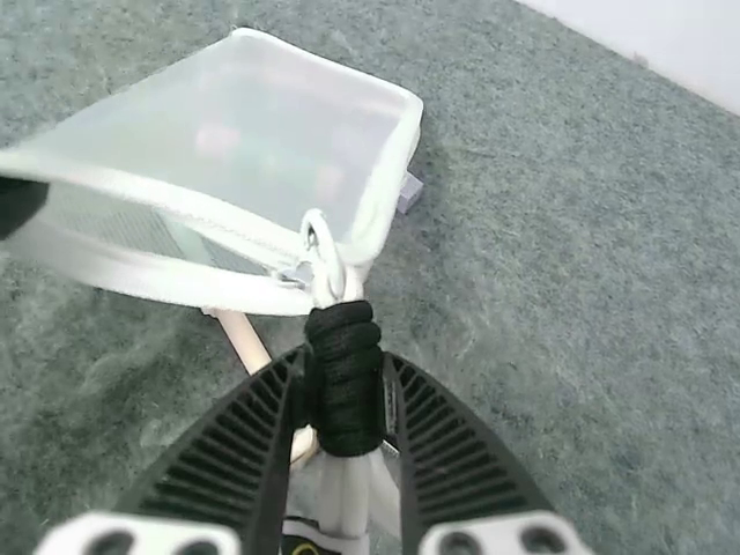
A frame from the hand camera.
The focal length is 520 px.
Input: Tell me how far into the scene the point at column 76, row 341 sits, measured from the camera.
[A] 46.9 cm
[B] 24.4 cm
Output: [B]
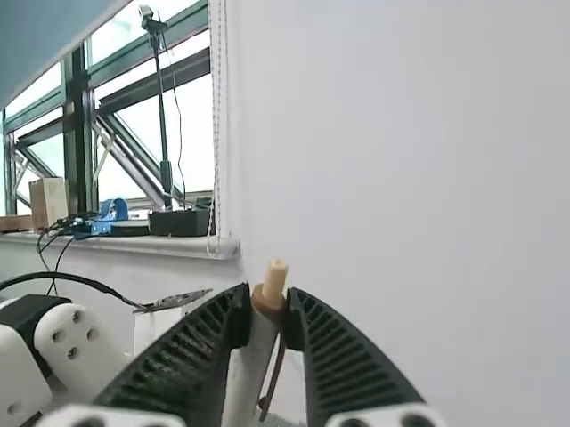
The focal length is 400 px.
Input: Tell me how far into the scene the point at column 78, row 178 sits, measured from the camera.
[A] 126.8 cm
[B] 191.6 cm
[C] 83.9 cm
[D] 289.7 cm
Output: [A]
